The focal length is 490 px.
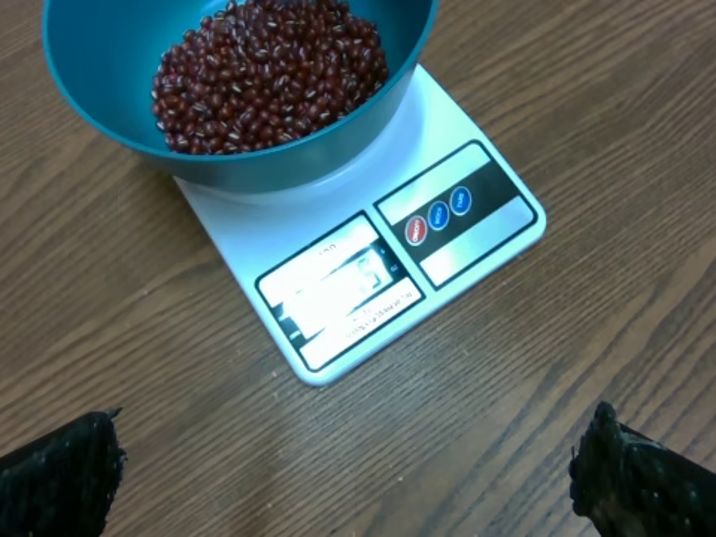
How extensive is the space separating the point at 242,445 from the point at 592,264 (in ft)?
0.669

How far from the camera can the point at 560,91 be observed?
0.962 ft

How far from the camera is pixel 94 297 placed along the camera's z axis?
0.270m

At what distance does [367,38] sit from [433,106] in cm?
5.1

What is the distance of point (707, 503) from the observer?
0.211 feet

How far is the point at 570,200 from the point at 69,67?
254 millimetres

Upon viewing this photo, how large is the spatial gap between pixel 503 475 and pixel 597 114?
212 mm

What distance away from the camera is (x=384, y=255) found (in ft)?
0.813

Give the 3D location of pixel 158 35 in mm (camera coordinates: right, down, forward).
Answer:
(-108, -127, 261)

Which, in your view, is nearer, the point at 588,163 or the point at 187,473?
the point at 187,473

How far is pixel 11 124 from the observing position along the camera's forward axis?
0.314m

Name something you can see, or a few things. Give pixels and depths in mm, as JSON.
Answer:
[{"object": "scale", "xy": [393, 276], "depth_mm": 245}]

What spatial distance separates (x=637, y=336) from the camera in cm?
24.3

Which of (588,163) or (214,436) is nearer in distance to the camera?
(214,436)

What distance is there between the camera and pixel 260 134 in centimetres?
22.7

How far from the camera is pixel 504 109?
29.2 cm

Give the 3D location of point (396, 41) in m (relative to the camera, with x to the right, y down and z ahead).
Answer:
(0.019, -0.114, 0.242)

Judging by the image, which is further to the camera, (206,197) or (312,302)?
(206,197)
